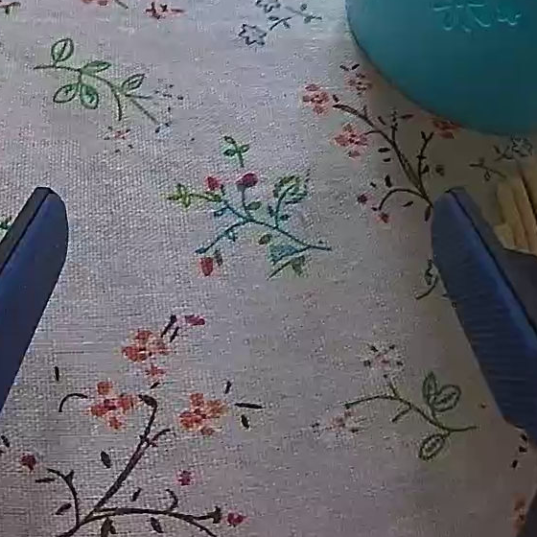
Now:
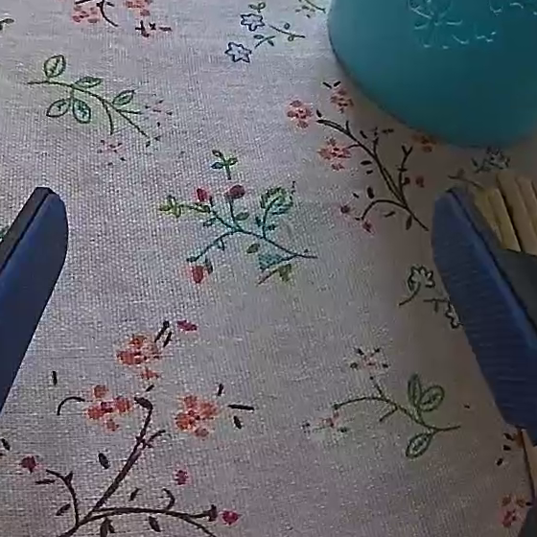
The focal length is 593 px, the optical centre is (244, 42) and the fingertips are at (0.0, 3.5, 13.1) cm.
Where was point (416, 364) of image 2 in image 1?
[433, 361]
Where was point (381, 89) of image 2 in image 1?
[400, 73]
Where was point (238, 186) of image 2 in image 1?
[250, 174]
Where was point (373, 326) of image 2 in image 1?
[388, 321]
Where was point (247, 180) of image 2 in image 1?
[260, 168]
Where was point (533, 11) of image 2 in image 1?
out of view
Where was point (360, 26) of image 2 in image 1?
[378, 7]
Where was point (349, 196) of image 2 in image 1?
[366, 184]
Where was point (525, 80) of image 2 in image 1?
out of view
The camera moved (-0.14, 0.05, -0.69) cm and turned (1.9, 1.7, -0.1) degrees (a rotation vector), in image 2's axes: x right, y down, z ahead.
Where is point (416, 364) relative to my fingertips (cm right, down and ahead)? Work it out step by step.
Match in image 1: (433, 361)
Lens distortion: large, but it has little effect on this depth
Without the rotation = (433, 361) rotated by (-1.9, -1.7, 0.1) degrees = (417, 384)
Disparity in y = 384 - 364 = 20 px
Pixels from centre = 384 - 42 = 342 px
Depth = (focal length * move down - pixels from centre * move ahead) / disparity = (593 * 0.05 - 342 * (-0.69)) / 20 = (29.65 - (-235.98)) / 20 = 265.63 / 20 = 13.3 cm
Right of the camera ~ 4.5 cm
Down from the camera ~ 8.4 cm
From the fingertips = (right, down, depth) - fingertips = (4.5, 8.4, 13.3) - (0.0, 3.5, 13.1) = (4.5, 4.9, 0.2) cm
Between the fingers? no
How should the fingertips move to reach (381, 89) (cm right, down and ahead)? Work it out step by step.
Match in image 1: (400, 73)
Lens distortion: small
Without the rotation = (400, 73) rotated by (-1.9, -1.7, 0.1) degrees = (382, 93)
Disparity in y = 93 - 89 = 4 px, too small to triangulate
Depth ~ 19.6 cm
Right of the camera = (x - centre x) * depth / focal length = (381 - 244) * 19.6 / 593 = 4.5 cm
Down from the camera = (y - centre y) * depth / focal length = (89 - 42) * 19.6 / 593 = 1.6 cm
From the fingertips = (right, down, depth) - fingertips = (4.5, 1.6, 19.6) - (0.0, 3.5, 13.1) = (4.5, -1.9, 6.5) cm
Between the fingers? no
